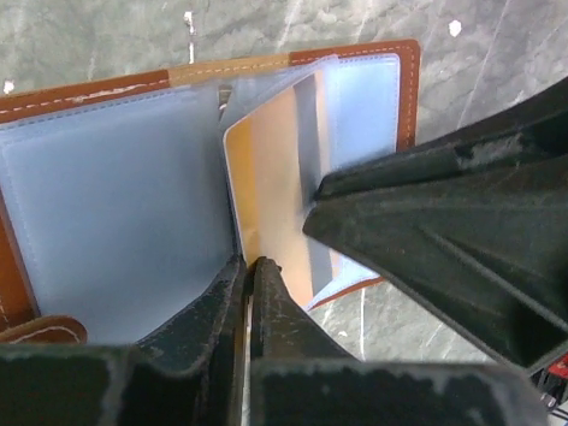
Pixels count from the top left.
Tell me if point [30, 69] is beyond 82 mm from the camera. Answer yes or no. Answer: yes
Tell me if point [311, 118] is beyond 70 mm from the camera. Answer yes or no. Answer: yes
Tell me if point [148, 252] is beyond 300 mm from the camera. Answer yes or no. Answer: no
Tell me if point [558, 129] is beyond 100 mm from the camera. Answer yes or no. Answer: yes
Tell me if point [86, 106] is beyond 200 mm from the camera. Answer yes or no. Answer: no
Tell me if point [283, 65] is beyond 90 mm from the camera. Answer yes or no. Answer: yes
